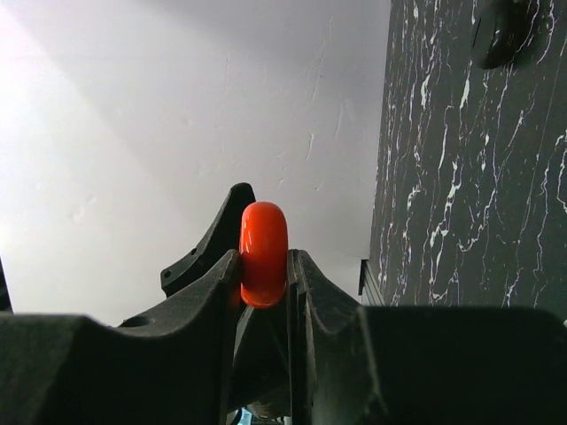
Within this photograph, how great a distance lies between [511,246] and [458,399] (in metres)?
0.27

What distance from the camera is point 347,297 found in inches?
3.57

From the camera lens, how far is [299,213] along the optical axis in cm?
80.5

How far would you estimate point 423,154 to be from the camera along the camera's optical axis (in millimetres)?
451

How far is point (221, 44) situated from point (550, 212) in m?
0.68

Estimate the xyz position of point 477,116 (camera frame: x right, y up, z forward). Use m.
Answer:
(0.173, 0.088, 0.307)

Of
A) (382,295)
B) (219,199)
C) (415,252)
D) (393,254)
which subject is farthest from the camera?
(219,199)

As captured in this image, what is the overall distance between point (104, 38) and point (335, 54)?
1.583 ft

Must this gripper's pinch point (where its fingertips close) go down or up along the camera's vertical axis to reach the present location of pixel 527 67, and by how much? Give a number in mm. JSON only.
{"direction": "up", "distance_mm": 120}

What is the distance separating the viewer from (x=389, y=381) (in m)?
0.03

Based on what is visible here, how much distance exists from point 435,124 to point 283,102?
0.40 metres

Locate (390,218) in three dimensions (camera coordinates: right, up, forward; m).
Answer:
(0.186, -0.004, 0.612)

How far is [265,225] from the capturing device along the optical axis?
147 mm

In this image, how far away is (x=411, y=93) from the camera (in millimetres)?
509

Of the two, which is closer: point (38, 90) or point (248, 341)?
point (248, 341)

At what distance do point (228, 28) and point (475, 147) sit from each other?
0.58 meters

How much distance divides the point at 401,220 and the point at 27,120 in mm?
832

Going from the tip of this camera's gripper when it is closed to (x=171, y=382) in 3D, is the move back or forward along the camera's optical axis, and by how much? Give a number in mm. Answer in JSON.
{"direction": "back", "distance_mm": 93}

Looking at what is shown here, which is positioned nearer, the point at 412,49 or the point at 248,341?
the point at 248,341

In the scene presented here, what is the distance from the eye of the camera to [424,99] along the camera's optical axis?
17.60 inches

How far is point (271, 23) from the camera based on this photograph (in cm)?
69.8

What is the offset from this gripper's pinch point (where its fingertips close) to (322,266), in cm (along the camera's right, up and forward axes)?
(10.1, -10.4, 68.9)

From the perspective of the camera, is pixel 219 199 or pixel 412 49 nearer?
pixel 412 49

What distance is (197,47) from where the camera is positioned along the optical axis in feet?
2.36

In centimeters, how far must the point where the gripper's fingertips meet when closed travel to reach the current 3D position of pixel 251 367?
10.2

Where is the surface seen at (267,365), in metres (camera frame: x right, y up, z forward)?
(-0.011, -0.093, 0.217)

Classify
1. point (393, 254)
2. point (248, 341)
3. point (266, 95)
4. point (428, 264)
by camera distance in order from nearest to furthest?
point (248, 341) < point (428, 264) < point (393, 254) < point (266, 95)
